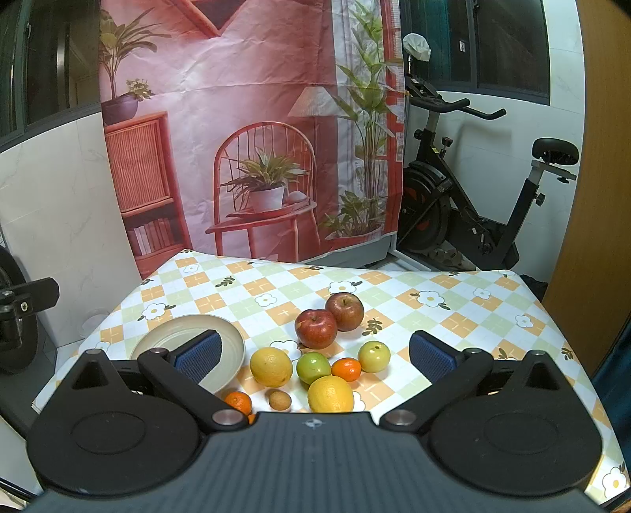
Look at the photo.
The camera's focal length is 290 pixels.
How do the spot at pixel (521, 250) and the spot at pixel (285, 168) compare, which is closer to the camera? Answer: I'd say the spot at pixel (285, 168).
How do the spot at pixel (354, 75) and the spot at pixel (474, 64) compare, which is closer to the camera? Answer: I'd say the spot at pixel (354, 75).
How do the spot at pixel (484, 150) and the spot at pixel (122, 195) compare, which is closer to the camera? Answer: I'd say the spot at pixel (122, 195).
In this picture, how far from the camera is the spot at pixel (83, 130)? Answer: The camera is 31.7 in from the spot at pixel (83, 130).
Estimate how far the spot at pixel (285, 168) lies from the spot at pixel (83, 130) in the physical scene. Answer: roughly 33.7 in
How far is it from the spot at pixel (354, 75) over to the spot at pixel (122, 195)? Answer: The distance is about 38.4 in.
